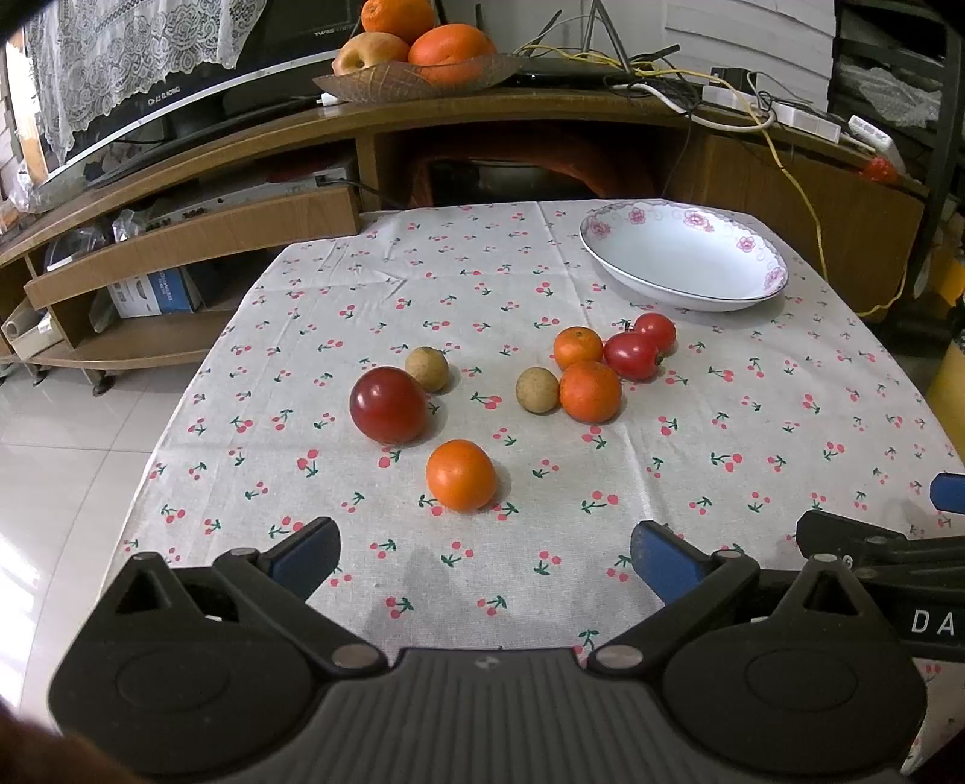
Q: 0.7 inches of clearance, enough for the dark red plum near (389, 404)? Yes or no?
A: no
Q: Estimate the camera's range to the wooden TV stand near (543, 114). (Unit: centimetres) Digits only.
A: 41.3
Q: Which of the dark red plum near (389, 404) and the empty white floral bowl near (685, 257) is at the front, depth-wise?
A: dark red plum
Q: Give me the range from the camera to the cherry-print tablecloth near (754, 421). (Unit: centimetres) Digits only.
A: 24.2
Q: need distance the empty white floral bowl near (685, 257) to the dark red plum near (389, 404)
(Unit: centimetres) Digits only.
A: 31.0
